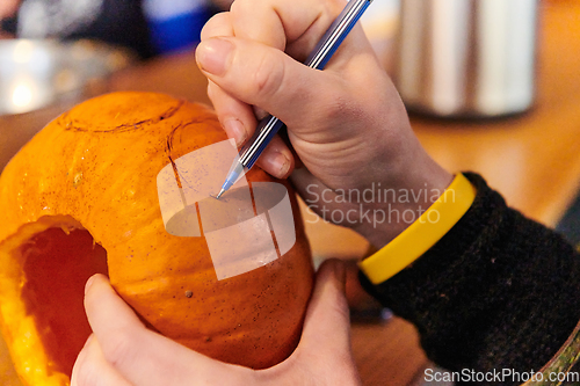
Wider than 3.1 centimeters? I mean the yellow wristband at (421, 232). no
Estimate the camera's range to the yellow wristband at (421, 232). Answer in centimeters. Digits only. 27.8
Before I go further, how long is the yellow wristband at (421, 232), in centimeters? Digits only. 6.3
